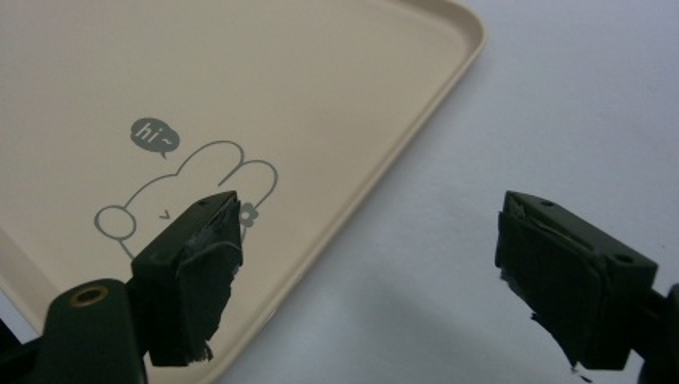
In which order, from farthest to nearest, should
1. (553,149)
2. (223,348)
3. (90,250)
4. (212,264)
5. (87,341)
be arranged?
(553,149) > (90,250) > (223,348) > (212,264) > (87,341)

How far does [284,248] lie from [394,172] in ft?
0.214

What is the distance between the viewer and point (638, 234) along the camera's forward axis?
0.156 m

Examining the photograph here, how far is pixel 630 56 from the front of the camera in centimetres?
21.6

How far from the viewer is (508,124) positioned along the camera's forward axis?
0.188 m

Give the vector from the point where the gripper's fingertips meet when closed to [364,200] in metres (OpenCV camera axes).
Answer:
(0.003, -0.002, 0.048)

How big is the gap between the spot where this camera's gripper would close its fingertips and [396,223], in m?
0.050

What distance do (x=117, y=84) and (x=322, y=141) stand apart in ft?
0.427

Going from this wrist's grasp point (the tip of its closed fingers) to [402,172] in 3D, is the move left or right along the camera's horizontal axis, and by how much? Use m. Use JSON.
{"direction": "right", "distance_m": 0.023}

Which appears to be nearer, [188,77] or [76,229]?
[76,229]

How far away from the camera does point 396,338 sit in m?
0.134

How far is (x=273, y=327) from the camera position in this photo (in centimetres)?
13.6

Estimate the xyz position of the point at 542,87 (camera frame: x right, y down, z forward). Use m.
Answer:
(0.119, -0.061, 0.202)

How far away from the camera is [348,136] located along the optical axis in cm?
18.3

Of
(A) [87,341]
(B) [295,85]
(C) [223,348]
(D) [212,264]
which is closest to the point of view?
(A) [87,341]

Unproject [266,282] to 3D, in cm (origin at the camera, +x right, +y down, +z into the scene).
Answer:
(-3.0, 3.8, 14.5)

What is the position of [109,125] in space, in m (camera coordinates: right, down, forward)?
(-0.125, -0.036, 0.188)

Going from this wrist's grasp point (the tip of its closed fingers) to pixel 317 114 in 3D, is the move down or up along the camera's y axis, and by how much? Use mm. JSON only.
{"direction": "up", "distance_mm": 49}

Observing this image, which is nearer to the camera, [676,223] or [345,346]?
[345,346]

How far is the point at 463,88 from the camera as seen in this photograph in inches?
7.91

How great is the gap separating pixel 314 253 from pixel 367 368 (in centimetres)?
4.8

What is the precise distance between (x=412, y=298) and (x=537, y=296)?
0.211ft

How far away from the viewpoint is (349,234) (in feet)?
0.510

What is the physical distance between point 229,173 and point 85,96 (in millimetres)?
106

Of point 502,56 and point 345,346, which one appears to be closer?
point 345,346

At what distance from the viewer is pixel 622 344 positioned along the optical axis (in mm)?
67
